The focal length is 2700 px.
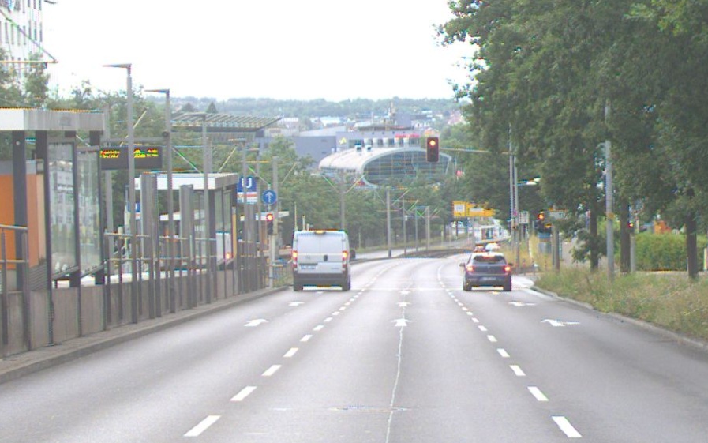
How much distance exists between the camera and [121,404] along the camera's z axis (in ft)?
90.6

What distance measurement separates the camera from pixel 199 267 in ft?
204

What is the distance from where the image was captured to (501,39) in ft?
258

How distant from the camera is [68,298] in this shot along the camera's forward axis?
134ft
